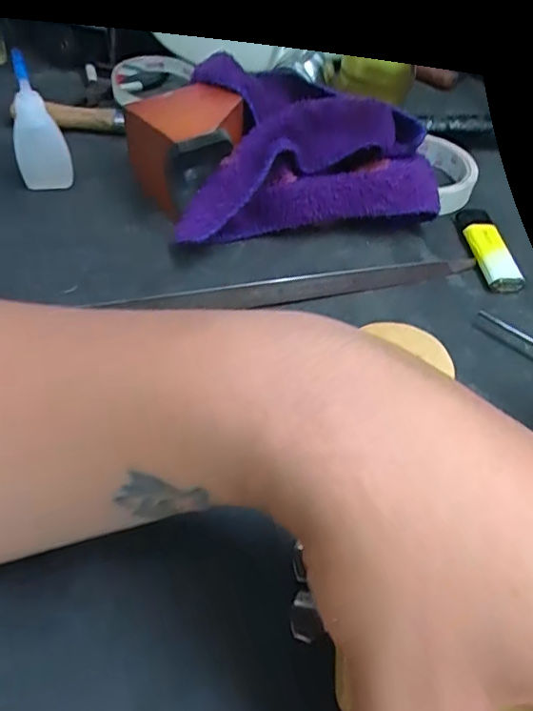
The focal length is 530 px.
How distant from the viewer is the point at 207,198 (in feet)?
1.129

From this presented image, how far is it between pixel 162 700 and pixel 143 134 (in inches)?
12.51

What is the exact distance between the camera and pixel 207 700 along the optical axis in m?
0.180

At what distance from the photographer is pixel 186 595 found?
0.196 metres

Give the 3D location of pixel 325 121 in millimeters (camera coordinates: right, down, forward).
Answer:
(41, -160, 361)

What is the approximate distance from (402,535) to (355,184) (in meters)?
0.272

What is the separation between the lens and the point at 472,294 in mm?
331

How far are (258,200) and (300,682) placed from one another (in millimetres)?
260

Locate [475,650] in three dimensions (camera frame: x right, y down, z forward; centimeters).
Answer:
(4.7, 6.7, 11.9)

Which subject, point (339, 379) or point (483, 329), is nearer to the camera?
point (339, 379)

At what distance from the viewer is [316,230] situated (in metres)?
0.347

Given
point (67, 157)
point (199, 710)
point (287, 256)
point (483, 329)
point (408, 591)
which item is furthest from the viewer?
point (67, 157)

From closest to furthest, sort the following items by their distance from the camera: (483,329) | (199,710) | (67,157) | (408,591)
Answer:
1. (408,591)
2. (199,710)
3. (483,329)
4. (67,157)

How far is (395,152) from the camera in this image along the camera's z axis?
14.19 inches

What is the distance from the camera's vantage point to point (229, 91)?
0.357 meters

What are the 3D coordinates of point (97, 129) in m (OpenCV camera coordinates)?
(-0.140, -0.187, 0.438)

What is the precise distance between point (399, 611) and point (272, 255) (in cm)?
25.7

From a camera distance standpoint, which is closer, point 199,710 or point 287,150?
point 199,710

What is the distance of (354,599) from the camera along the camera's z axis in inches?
4.83

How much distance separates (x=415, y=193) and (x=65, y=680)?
31.6 cm

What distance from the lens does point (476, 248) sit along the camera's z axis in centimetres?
34.9

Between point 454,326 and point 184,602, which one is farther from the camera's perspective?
point 454,326

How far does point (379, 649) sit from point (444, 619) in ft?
0.057
